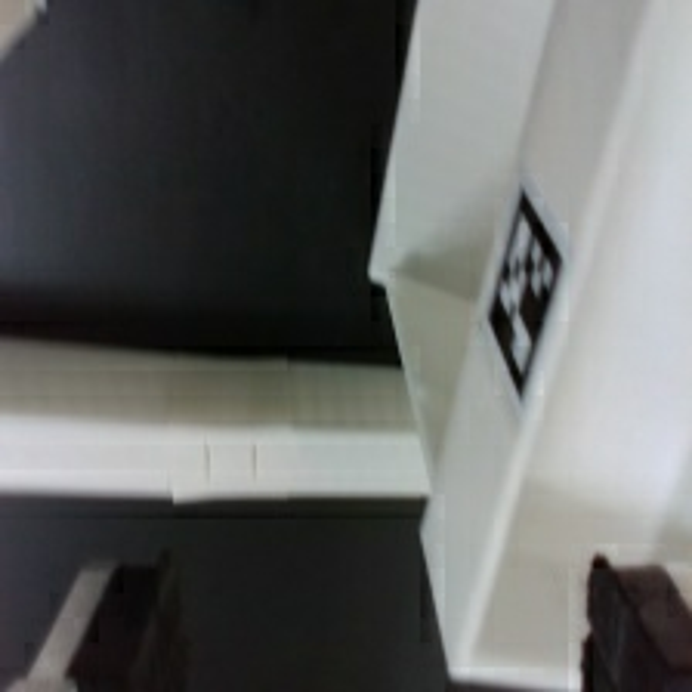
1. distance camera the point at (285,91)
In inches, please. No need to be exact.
8 in.
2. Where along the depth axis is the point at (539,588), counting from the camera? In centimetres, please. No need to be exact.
15 cm.
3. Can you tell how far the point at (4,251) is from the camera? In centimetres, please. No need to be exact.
20 cm.
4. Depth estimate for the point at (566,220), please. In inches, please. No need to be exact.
4 in.
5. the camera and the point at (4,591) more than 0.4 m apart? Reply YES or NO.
NO.
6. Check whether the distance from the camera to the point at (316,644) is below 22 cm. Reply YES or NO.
NO.
